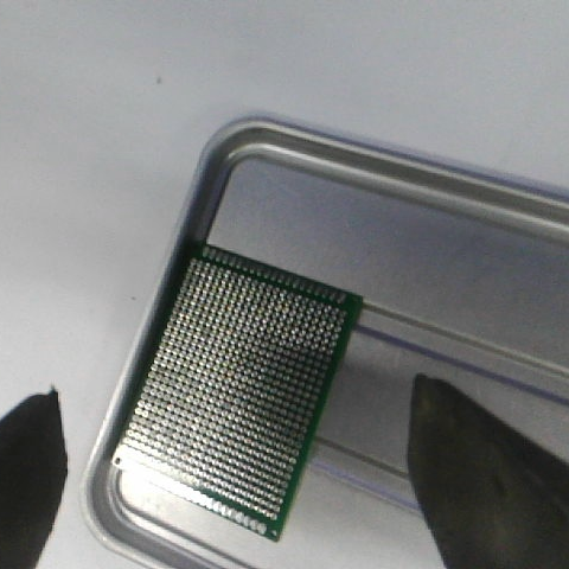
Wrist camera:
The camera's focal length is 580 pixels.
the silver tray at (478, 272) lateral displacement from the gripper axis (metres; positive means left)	-0.08
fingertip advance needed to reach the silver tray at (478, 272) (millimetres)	75
